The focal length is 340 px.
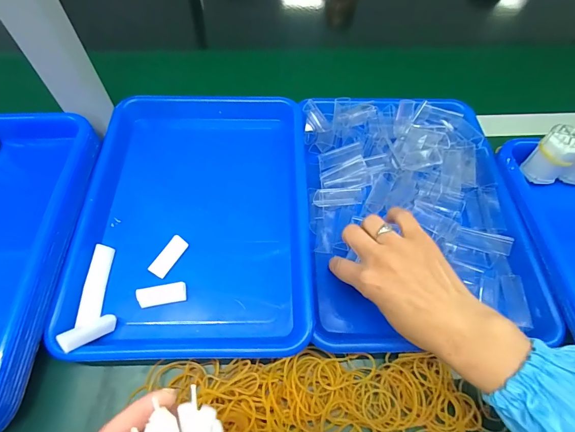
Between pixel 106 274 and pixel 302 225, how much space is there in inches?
8.39

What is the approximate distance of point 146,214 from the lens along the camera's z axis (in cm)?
40.4

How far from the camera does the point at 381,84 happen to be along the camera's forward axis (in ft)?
3.85

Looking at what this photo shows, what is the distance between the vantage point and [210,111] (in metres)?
0.46

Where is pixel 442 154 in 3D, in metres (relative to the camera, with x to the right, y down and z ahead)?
(0.190, -0.076, 0.417)

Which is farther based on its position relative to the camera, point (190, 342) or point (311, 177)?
point (311, 177)

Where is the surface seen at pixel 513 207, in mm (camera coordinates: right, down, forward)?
(257, -9, 389)

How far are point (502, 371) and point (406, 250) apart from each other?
0.340 feet

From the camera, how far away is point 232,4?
1.89m

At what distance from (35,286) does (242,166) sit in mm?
260

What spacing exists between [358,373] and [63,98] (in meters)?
0.43

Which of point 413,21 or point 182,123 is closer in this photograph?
point 182,123

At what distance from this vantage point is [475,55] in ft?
3.61

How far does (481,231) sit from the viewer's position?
39.3 centimetres

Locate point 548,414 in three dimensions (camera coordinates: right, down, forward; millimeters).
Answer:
(162, 123, 213)

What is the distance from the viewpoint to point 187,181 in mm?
439

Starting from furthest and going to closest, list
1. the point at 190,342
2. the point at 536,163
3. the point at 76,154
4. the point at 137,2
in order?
the point at 137,2 → the point at 536,163 → the point at 76,154 → the point at 190,342

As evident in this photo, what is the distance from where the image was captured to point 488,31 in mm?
1606

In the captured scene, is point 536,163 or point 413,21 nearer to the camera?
point 536,163

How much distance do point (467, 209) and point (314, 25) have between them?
2.01m

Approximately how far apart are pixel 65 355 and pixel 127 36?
0.83 meters

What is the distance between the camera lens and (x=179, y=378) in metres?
0.31

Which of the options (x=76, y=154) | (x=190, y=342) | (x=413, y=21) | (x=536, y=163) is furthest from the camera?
(x=413, y=21)
